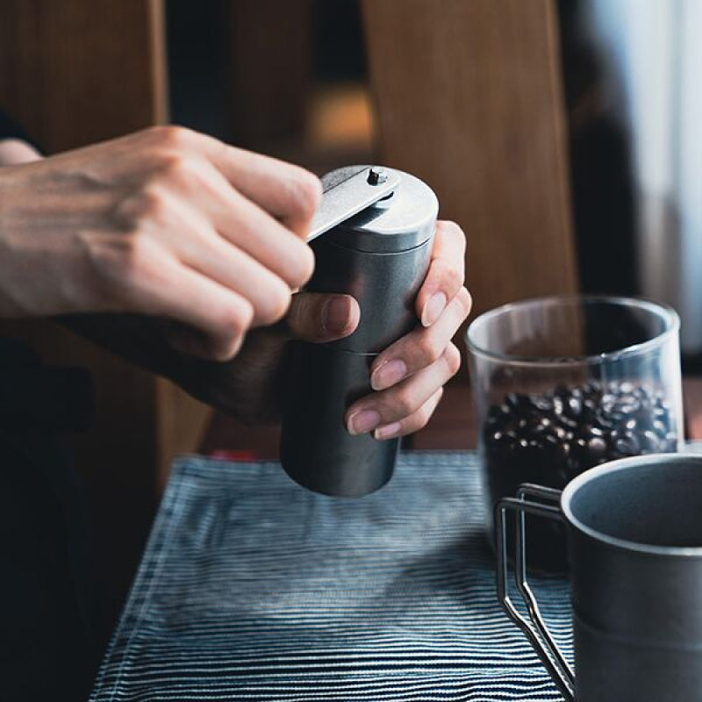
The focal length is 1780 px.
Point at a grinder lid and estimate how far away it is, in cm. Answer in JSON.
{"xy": [387, 216], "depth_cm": 70.6}
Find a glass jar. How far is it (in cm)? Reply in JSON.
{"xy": [571, 394], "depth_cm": 82.6}
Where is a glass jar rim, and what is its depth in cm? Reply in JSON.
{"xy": [572, 300], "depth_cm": 91.2}
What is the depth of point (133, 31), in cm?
112.5
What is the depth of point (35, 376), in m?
0.929
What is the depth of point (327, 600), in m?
0.825
